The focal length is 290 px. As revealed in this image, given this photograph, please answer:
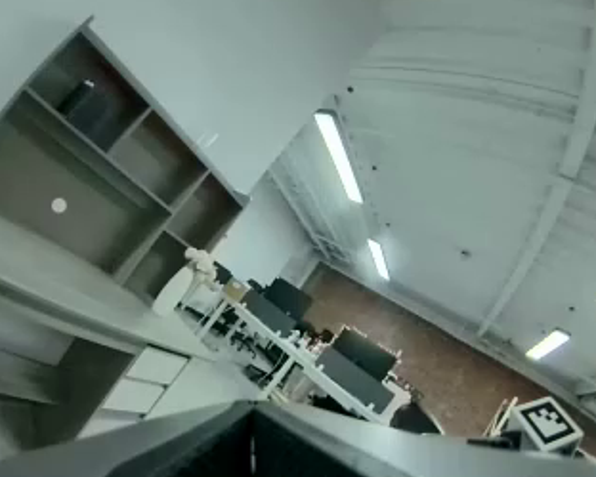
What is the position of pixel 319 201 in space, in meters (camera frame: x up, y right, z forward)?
(0.572, 0.340, 4.440)

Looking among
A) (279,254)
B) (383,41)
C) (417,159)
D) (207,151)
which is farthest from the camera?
(279,254)

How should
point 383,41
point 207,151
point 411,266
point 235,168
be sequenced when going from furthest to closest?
point 411,266 > point 383,41 > point 235,168 > point 207,151

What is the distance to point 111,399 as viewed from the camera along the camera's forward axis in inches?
27.36

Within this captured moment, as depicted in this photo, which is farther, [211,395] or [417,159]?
[417,159]

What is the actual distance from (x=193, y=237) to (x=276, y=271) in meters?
4.056

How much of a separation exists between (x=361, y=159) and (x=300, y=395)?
270.2 cm

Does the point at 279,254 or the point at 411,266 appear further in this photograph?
the point at 279,254

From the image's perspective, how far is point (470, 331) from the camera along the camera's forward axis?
4.549 m

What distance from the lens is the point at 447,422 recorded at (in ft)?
13.151

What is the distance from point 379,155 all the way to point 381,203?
2.809 feet

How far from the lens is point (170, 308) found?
97.1 centimetres

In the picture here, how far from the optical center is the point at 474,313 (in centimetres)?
436.9

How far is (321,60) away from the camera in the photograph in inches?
56.21

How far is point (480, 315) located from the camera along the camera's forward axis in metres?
4.269

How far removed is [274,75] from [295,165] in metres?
2.709

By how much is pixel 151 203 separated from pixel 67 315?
1.942ft

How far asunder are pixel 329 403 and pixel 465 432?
114.38 inches

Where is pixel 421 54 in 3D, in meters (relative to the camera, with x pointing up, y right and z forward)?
(1.265, 0.869, 1.787)

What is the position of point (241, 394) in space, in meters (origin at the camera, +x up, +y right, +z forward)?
(-1.705, -0.584, 2.836)

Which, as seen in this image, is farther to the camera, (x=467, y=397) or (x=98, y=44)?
(x=467, y=397)

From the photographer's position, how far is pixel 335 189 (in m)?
4.076

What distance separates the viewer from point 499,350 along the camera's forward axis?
4244 mm
